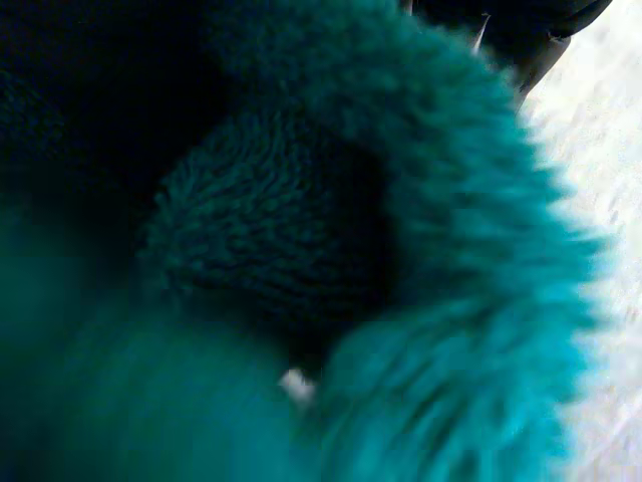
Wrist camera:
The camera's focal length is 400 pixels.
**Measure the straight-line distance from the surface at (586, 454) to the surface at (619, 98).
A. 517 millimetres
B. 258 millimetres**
A. 517 millimetres

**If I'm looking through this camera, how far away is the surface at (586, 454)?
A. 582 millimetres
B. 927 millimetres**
A. 582 millimetres

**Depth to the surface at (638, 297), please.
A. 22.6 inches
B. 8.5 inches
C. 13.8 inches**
A. 22.6 inches

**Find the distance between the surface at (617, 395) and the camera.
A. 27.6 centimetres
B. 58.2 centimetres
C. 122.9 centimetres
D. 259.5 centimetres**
B. 58.2 centimetres

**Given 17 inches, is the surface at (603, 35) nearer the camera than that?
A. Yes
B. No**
B. No

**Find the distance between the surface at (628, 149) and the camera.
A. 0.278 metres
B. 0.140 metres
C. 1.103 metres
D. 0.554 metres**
D. 0.554 metres

